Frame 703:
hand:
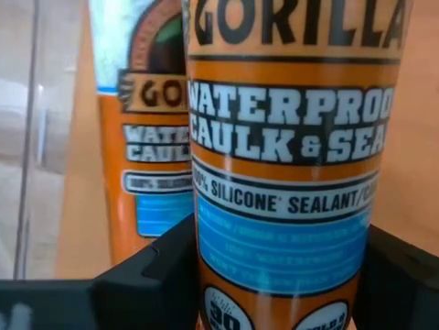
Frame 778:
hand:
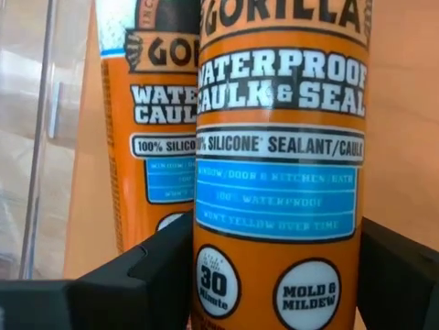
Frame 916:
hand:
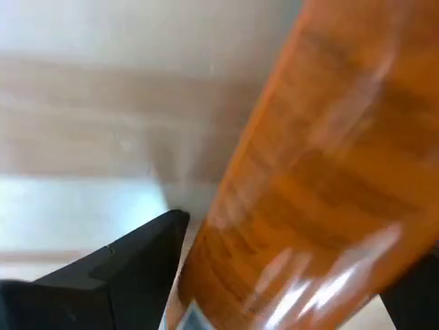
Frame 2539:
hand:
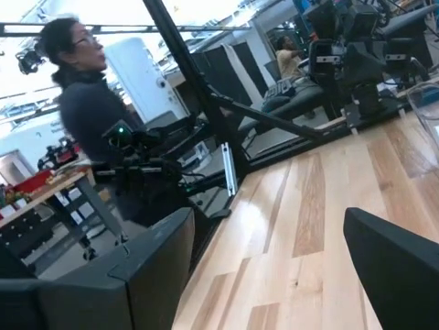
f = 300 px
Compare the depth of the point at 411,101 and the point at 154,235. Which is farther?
point at 411,101
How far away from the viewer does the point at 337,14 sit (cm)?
53.6
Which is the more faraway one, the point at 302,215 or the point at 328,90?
point at 328,90
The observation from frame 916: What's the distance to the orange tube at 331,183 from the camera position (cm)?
6.1
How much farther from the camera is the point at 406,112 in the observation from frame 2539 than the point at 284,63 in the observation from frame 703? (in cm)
57.8
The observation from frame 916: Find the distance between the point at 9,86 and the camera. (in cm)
7.1
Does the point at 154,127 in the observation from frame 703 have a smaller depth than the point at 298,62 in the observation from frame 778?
Nope.
